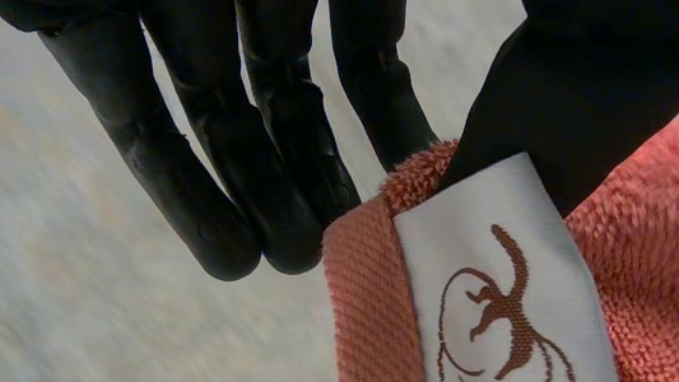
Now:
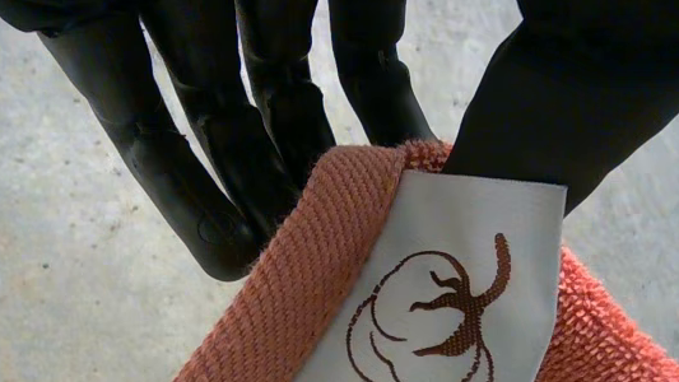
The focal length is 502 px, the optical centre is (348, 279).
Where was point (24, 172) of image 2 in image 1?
out of view
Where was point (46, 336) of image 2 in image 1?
[8, 50]
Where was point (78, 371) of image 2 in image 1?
[58, 85]
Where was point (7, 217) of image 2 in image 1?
out of view
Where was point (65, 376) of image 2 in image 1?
[46, 93]
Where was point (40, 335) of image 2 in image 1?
[0, 49]
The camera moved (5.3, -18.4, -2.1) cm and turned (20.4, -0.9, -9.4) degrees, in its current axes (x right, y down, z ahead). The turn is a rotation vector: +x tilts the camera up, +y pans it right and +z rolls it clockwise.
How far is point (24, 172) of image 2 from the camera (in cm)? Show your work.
In image 1: out of view, so can't triangulate
Depth by eye ≈ 70.5 cm
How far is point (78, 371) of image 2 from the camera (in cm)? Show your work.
In image 1: (58, 85)
Lens distortion: small
Without the rotation = (58, 85) rotated by (-20.4, 0.9, 9.4) degrees = (110, 233)
Disparity in y = 233 − 371 = -138 px
Pixels from centre = 233 − 279 = -46 px
Depth = (focal length × move down − pixels from centre × move ahead) / disparity = (502 × (-18.4) − (-46) × (-2.1)) / (-138) = (-9236.8 − 96.6) / (-138) = -9333.4 / (-138) = 67.6 cm
